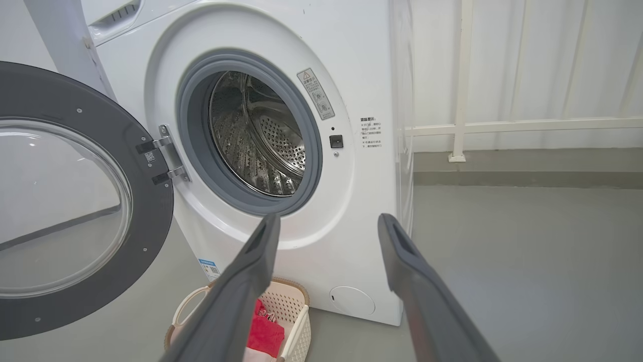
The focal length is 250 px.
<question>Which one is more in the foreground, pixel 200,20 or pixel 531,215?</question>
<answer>pixel 200,20</answer>
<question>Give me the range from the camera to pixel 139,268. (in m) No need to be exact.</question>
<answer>0.52</answer>
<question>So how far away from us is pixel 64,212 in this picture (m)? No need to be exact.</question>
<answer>0.42</answer>
